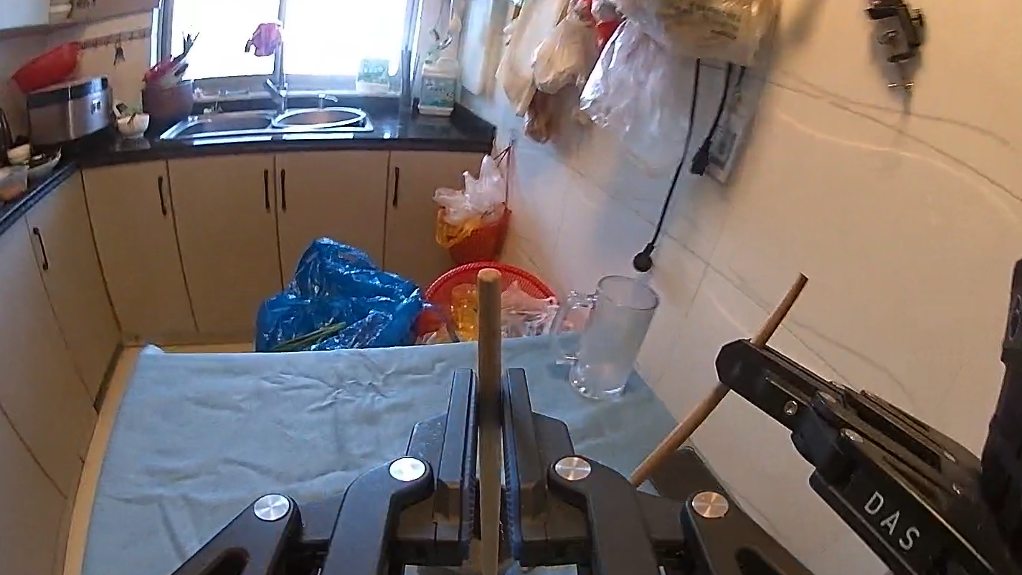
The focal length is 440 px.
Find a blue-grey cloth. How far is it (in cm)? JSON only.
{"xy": [212, 432], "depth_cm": 39.4}
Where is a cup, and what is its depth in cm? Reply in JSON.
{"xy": [622, 305], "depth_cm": 49.9}
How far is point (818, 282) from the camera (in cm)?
45.0
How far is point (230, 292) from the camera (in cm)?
134.7
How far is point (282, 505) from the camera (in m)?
0.064
